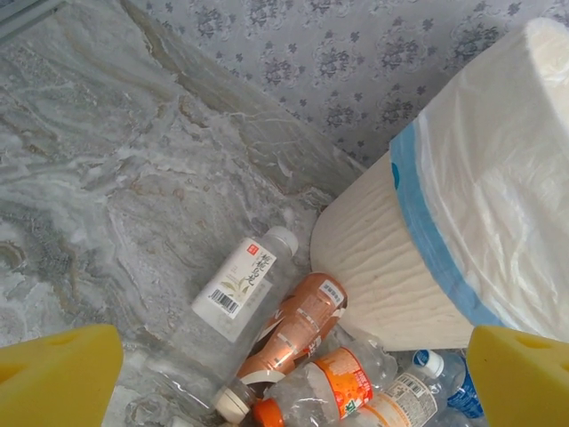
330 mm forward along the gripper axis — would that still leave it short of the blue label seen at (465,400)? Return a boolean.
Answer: false
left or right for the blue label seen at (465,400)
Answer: right
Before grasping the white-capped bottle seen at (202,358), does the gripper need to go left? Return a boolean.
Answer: true
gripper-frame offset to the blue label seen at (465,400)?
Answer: right 20.3 cm, down 29.9 cm and forward 20.4 cm
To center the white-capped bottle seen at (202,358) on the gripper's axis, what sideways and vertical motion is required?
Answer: left 8.7 cm and down 19.7 cm
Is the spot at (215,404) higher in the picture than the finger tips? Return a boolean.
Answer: false
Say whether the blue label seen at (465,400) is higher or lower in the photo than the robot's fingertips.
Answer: lower
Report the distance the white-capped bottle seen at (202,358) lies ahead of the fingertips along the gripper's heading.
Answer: 17.2 cm
